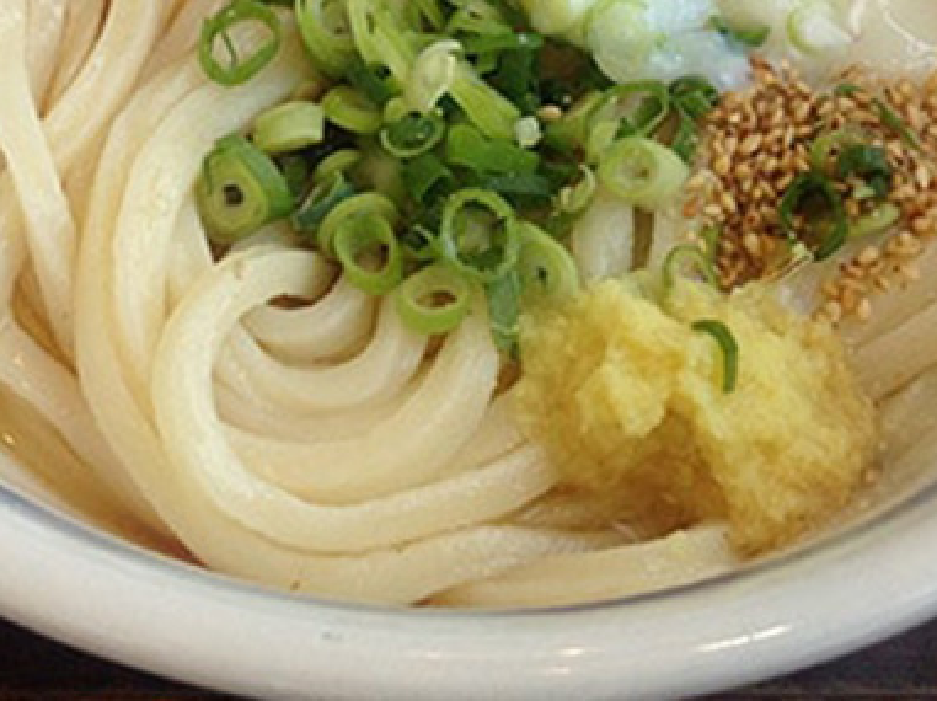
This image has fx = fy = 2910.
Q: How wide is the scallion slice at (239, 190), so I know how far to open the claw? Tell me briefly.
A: Somewhere near 1.1 centimeters.
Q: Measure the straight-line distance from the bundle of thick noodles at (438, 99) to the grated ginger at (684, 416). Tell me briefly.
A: Straight line: 4.8 centimeters.
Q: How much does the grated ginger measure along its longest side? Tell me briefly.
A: About 4.0 centimeters, I think.
